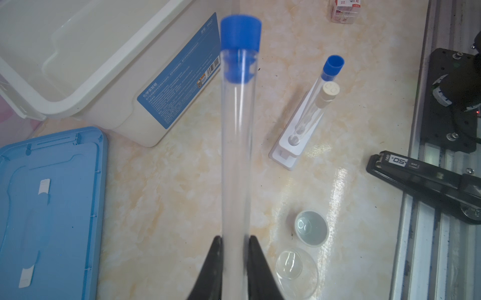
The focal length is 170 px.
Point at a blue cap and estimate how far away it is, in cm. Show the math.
Pixel: (241, 27)
Endpoints: (220, 32), (260, 34)
Span in pixels = √((260 − 220)² + (34 − 32)²) = 40 px
Real span ≈ 1.4 cm
Depth = focal length × real span / span in pixels = 170 × 1.4 / 40 = 5.9 cm
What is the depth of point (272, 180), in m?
0.29
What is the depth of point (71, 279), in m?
0.27
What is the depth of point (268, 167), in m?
0.30
